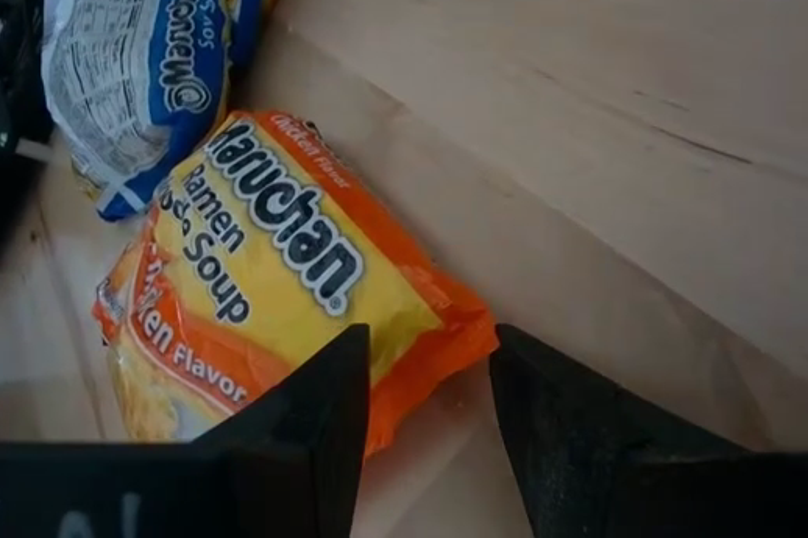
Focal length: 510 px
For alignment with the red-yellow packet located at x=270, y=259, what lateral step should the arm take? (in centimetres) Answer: My estimate is 4.0 centimetres left.
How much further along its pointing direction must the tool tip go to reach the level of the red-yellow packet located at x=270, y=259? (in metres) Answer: About 0.017 metres.
